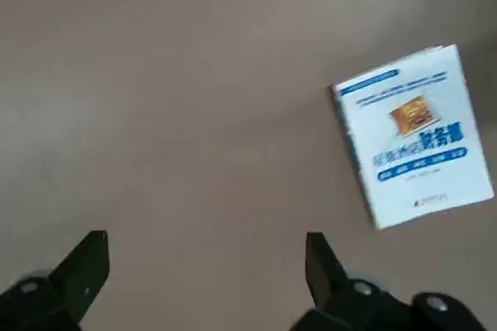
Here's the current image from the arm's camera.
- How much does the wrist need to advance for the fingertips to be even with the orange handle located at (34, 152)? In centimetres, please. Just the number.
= Not in this picture
- Is there a book in view?
= Yes
